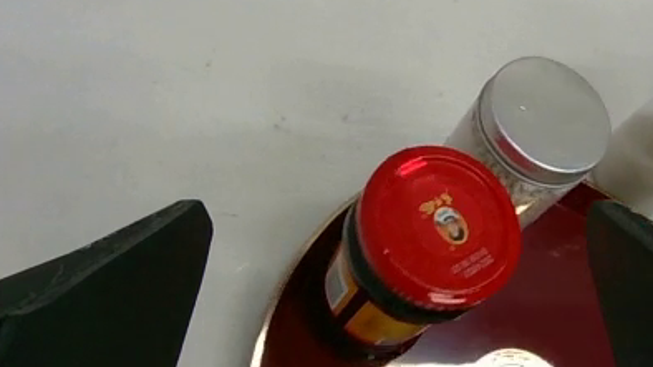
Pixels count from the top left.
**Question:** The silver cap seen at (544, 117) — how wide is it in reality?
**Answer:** 0.055 metres.

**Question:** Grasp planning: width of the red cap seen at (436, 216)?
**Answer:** 0.064 metres.

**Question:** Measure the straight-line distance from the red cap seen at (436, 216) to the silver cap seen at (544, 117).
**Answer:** 0.064 metres.

